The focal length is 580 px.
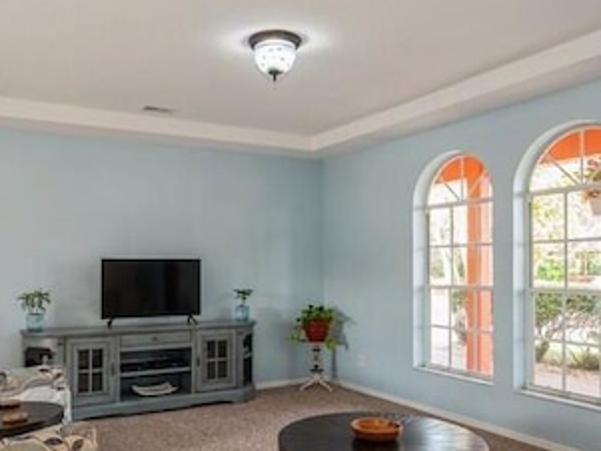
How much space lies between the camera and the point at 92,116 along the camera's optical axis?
202 inches

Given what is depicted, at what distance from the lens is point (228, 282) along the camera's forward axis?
619 cm

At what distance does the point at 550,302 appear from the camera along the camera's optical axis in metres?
4.53

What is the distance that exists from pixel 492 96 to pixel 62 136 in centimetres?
375

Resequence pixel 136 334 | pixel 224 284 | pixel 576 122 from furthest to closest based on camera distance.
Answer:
pixel 224 284
pixel 136 334
pixel 576 122

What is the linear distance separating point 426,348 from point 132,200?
3.19 metres

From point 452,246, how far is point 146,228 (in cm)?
294

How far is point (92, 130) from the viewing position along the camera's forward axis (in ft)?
17.3

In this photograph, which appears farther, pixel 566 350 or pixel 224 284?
pixel 224 284

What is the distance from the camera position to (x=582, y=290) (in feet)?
14.1

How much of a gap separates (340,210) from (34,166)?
125 inches

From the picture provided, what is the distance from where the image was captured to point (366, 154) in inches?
246

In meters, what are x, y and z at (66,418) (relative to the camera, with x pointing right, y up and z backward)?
(-1.47, -1.21, -3.49)

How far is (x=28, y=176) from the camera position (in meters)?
5.24

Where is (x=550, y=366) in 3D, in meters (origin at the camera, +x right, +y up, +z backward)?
(1.89, -1.08, -4.50)

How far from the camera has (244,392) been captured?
221 inches

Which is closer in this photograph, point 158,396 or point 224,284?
point 158,396

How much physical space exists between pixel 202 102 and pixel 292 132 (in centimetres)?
140

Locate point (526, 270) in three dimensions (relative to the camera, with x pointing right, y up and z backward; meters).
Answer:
(1.76, -0.37, -4.70)

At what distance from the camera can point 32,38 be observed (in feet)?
11.8

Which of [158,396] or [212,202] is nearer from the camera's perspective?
[158,396]

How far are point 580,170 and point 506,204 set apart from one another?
0.57 metres

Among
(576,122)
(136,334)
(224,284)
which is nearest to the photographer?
(576,122)
